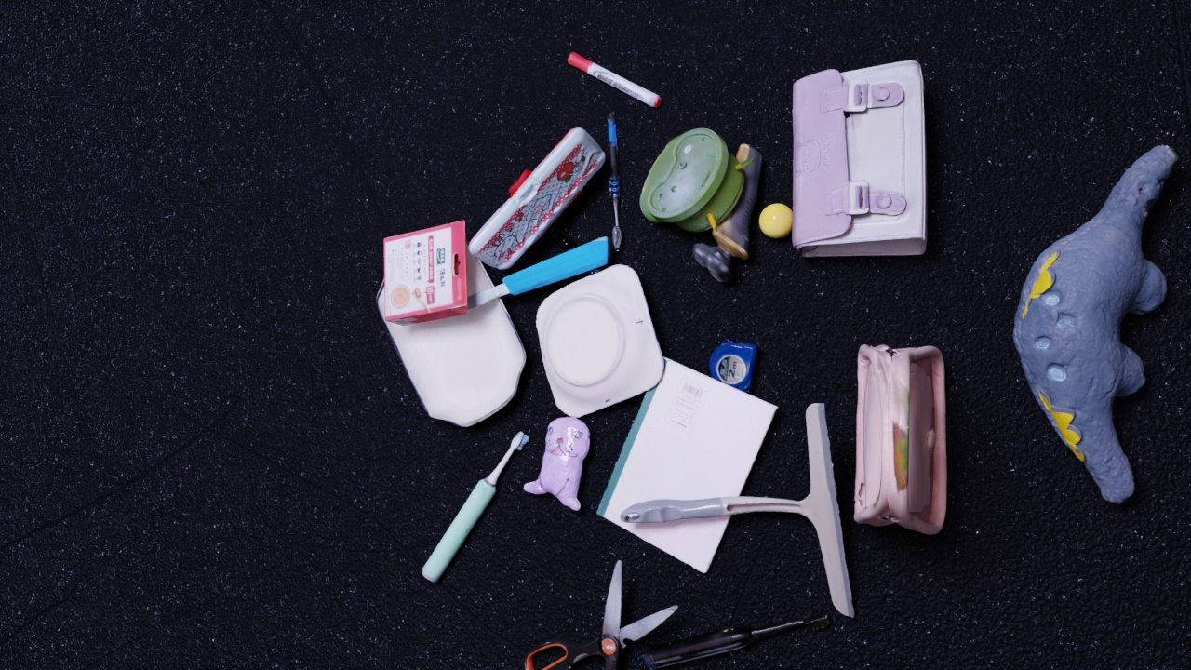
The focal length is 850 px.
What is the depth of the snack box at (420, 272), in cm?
109.6
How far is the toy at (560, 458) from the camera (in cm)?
104.5
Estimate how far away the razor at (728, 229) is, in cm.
101.0
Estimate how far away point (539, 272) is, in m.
1.066
